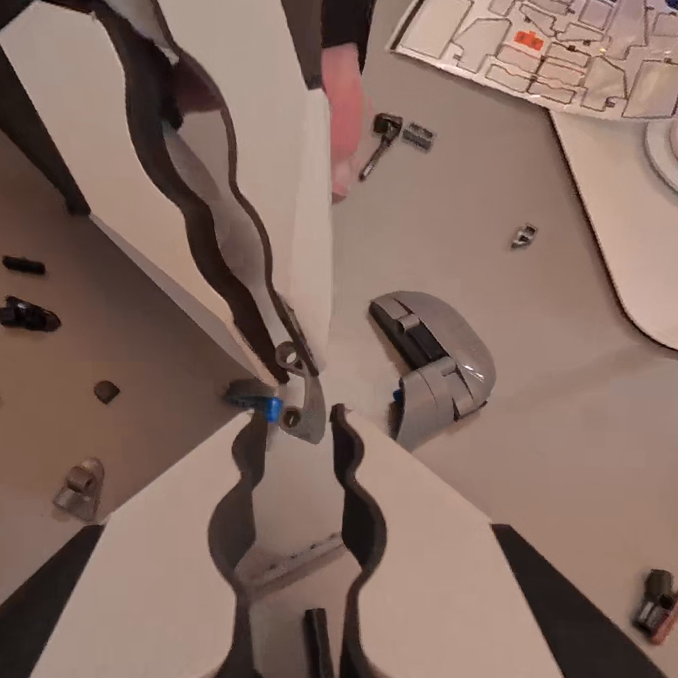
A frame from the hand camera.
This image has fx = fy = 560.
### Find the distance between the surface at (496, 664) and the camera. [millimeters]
65

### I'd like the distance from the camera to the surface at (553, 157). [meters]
0.332

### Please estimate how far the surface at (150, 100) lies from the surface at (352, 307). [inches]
5.0

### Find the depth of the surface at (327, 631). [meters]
0.174

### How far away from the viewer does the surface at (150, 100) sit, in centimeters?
15.1

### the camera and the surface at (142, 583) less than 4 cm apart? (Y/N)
N

